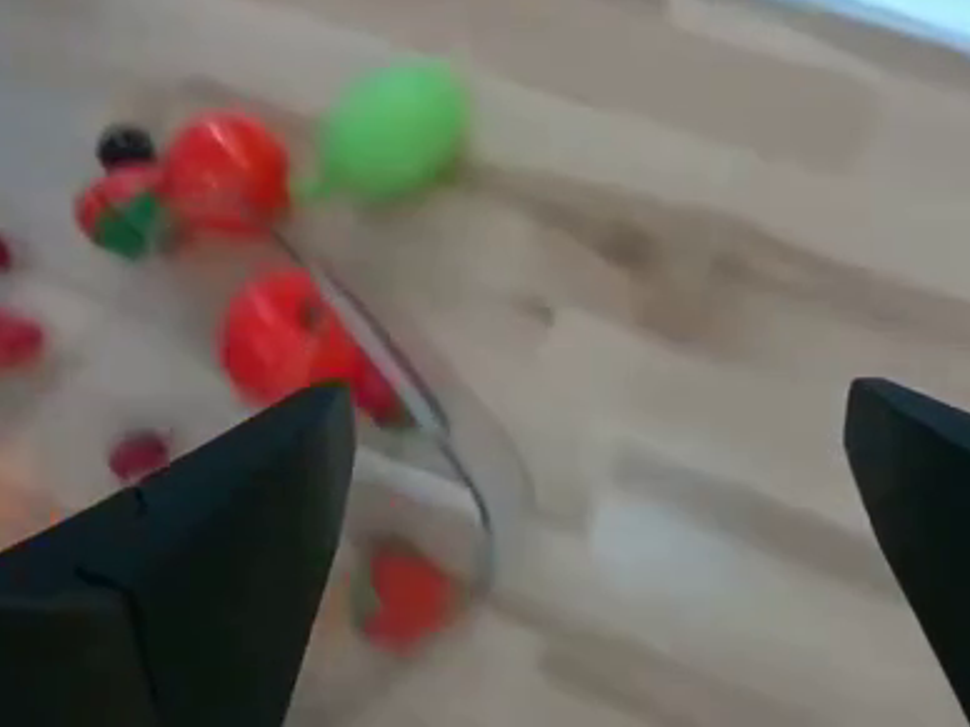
Do you disagree or agree: the gripper isn't to the left of the green fruit at pixel x=396, y=118 in the wrist camera image.
Answer:
Agree.
Would shifting the gripper to the right, as the camera sees it, shrink its sideways misalignment with the small red strawberry at pixel x=408, y=598?
Answer:
No.
